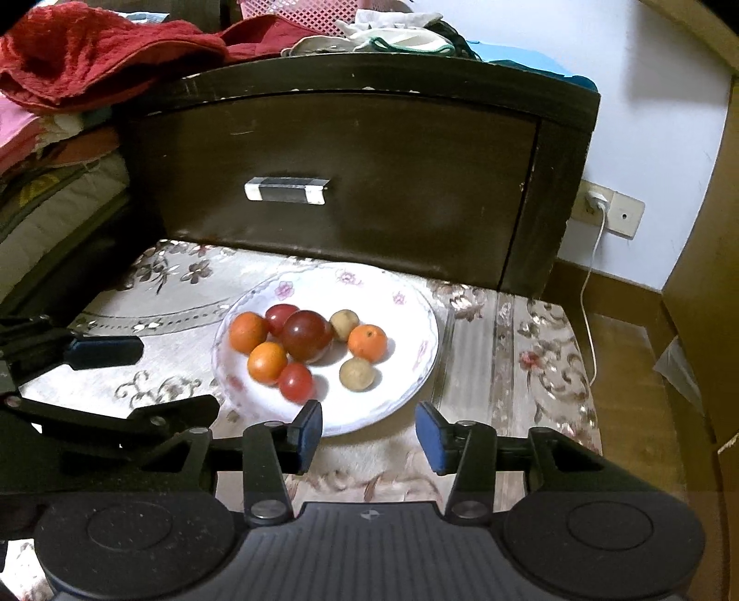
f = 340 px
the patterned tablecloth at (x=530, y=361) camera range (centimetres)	28
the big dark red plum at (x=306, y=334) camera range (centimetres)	25
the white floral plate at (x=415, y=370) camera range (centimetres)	25
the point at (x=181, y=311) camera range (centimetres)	33
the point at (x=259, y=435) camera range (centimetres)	9
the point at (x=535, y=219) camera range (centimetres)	27
